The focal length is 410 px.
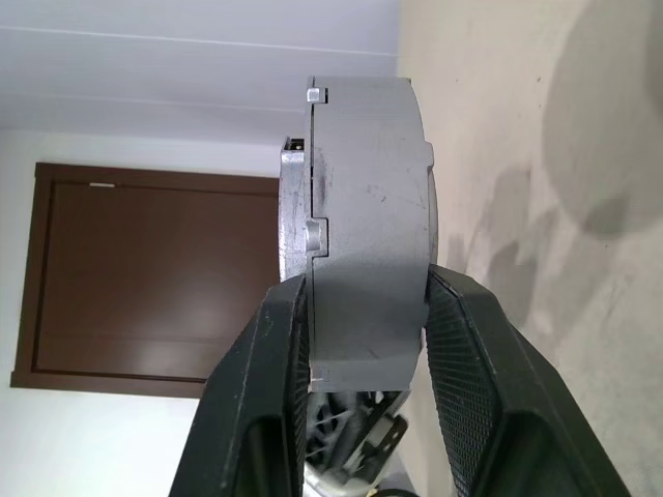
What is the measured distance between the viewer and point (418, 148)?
0.10 metres

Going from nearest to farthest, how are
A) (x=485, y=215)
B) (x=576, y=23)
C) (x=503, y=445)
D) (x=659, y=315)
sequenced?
(x=503, y=445) < (x=659, y=315) < (x=576, y=23) < (x=485, y=215)

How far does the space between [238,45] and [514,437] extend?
3.122ft

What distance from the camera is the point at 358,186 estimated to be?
0.09 m

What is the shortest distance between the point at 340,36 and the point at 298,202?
2.825ft

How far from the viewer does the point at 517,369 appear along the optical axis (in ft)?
0.21

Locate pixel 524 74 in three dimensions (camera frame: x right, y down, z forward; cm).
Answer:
(11.3, -9.9, 23.1)

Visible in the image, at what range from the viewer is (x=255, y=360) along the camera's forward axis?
0.07m

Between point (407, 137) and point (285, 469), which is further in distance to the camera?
point (407, 137)

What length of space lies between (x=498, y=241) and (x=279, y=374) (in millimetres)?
223

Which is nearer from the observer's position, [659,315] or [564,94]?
[659,315]

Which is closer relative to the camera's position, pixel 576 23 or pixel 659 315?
pixel 659 315

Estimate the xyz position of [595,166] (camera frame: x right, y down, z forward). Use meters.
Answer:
(0.112, -0.034, 0.169)

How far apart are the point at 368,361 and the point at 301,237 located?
34 millimetres

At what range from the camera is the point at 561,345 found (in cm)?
18.5

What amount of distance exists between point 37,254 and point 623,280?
1.48 metres

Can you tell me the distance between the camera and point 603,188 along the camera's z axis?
163 mm

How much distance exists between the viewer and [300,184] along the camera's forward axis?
0.10m

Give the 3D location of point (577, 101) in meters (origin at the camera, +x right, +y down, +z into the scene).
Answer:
(0.114, -0.066, 0.183)

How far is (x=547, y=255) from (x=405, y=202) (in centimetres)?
14.1

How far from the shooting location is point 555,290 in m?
0.19

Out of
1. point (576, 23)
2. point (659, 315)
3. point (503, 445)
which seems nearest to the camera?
point (503, 445)

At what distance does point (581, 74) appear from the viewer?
18.1 cm
